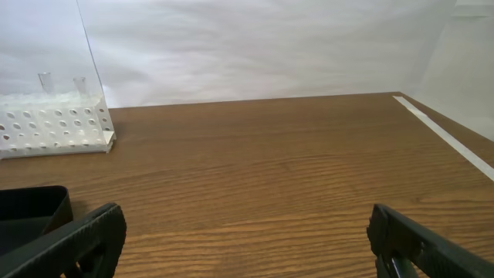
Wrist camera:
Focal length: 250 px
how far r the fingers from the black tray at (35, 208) Approximately 33.4 cm
